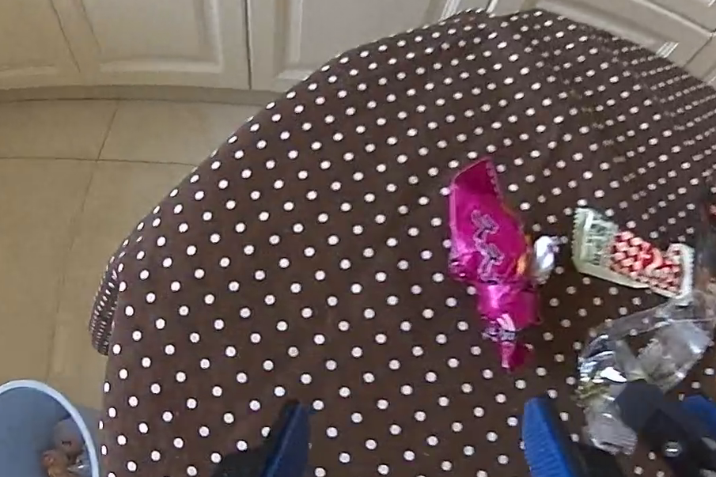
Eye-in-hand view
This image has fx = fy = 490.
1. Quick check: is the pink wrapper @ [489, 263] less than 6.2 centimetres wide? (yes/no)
yes
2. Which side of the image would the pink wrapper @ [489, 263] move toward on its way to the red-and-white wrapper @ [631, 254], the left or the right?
right
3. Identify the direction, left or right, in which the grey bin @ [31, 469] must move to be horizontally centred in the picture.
right
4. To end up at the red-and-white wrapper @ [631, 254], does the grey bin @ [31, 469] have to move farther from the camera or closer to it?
closer
